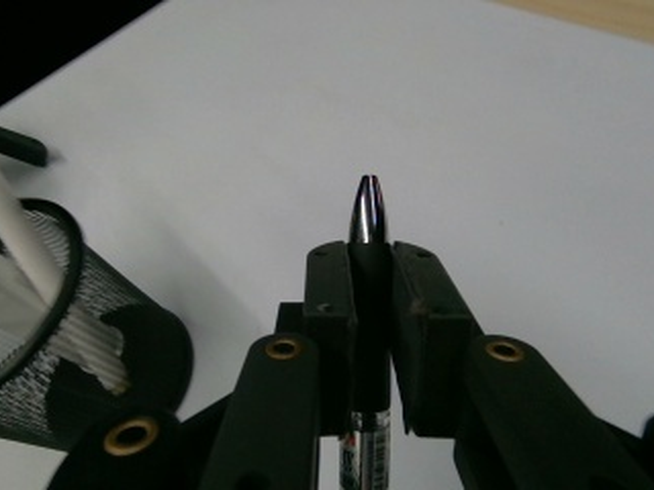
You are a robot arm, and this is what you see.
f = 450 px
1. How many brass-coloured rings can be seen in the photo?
Three
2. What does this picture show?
A black gripper is holding a pen with a metallic tip over a white surface, beside a black mesh cup containing white sticks.
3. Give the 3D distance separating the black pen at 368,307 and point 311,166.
21.4 cm
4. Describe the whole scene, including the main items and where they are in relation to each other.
A black two-fingered gripper holds a pen with a shiny metallic tip and a dark grip above a white surface. To the left is a black mesh cup with white stick-like items inside, and the end of a dark object pokes in at the left edge. A strip of light wood colour shows in the top right corner, and the top left corner is black.
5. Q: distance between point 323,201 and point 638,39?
27.1 cm
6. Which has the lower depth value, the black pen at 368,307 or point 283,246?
the black pen at 368,307
